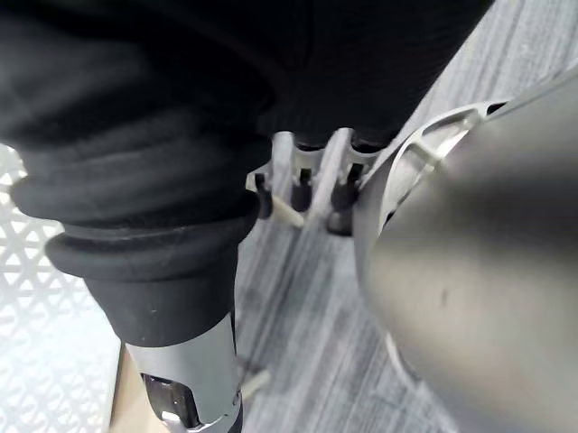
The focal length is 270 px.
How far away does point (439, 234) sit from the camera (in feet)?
0.337

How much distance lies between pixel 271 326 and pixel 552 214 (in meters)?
0.631

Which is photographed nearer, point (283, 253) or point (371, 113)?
point (371, 113)

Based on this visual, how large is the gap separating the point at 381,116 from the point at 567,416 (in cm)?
8.9

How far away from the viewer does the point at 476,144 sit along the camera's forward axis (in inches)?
4.28

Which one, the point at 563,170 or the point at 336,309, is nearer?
the point at 563,170

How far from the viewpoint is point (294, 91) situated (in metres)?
0.062

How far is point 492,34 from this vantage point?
560mm

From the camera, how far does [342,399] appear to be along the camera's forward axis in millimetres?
599

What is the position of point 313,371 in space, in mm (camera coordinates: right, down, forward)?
(71, 323, 617)

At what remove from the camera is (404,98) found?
8.2 centimetres

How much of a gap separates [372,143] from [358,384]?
0.610m

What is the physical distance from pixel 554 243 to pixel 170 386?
10.3 centimetres

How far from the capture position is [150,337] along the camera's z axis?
0.207ft

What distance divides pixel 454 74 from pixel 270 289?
0.620 m

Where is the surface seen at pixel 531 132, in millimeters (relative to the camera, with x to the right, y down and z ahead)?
(82, -32, 89)

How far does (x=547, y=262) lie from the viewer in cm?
6.8

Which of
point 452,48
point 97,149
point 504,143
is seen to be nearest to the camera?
point 97,149

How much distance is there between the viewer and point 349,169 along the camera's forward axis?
17.2 centimetres

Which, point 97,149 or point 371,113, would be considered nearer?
point 97,149

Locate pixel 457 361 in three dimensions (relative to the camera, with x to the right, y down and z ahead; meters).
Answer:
(0.053, 0.040, 0.083)

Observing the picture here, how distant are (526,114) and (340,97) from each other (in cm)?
7.5

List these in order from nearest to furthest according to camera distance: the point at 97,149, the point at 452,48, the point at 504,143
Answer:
the point at 97,149
the point at 452,48
the point at 504,143
